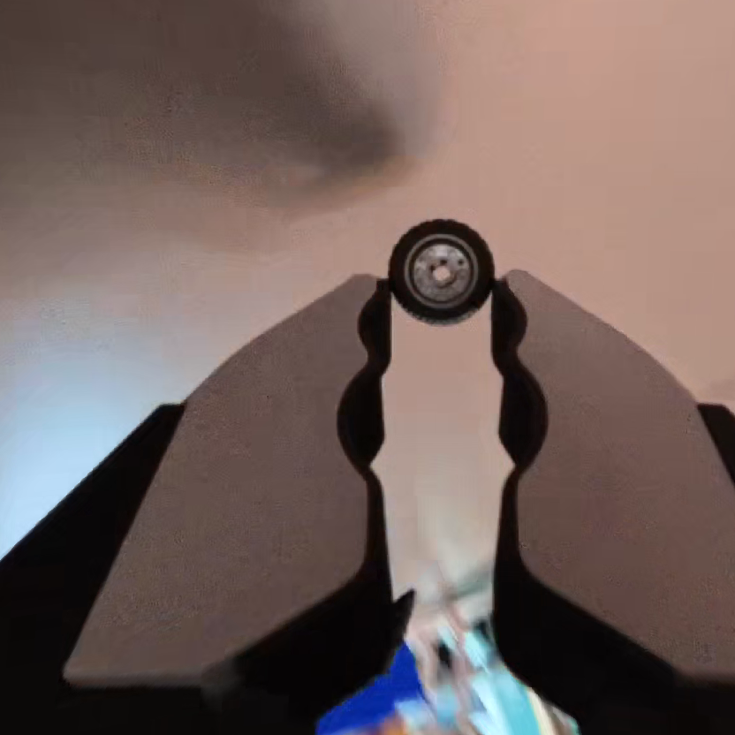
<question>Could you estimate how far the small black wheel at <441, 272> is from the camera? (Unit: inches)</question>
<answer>5.5 in</answer>
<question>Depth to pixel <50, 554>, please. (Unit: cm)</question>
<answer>8.0 cm</answer>
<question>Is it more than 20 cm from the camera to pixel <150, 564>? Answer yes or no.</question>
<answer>No</answer>
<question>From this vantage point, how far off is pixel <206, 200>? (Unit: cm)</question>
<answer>14.0 cm</answer>
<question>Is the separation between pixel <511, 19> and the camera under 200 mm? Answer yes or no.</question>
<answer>Yes</answer>
